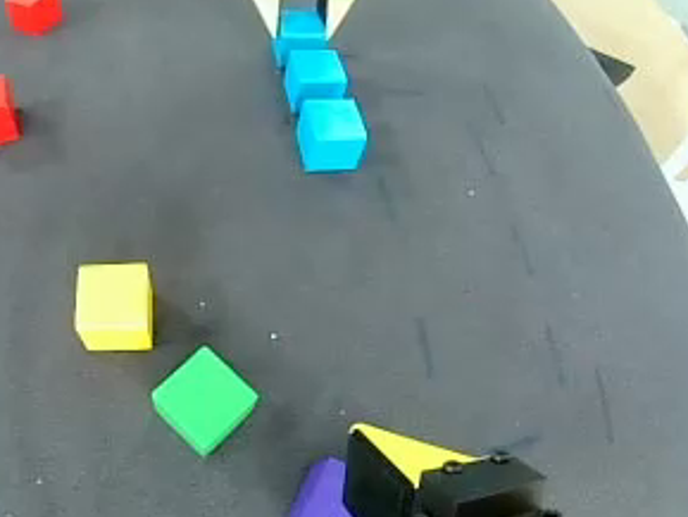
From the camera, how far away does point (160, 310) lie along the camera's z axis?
22.3 cm

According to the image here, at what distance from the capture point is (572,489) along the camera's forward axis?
23.2cm

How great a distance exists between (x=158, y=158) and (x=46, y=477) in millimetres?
180

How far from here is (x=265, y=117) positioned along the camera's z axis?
0.297m

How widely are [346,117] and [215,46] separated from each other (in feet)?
0.405

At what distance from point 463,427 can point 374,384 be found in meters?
0.051

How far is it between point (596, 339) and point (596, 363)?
0.015m

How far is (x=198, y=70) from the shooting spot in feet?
1.005

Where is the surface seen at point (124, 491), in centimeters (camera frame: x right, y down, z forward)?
(-8.6, 10.0, 18.1)

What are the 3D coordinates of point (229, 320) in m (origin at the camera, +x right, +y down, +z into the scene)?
(-0.053, 0.029, 0.230)

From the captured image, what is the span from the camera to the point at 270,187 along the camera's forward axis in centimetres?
27.2

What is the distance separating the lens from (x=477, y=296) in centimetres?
27.1

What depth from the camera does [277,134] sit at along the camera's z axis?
29.2 centimetres

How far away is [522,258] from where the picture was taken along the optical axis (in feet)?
0.960

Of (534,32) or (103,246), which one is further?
(534,32)

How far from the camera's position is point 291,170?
281 millimetres

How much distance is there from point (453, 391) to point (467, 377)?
0.45 inches

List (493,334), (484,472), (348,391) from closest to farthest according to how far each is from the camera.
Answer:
(484,472)
(348,391)
(493,334)

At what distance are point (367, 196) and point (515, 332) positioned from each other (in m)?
0.113

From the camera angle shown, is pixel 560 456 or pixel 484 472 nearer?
pixel 484 472

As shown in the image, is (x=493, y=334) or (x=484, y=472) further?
(x=493, y=334)

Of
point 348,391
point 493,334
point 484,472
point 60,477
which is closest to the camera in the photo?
point 484,472

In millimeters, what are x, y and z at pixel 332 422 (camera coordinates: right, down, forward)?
(-3, 73, 219)
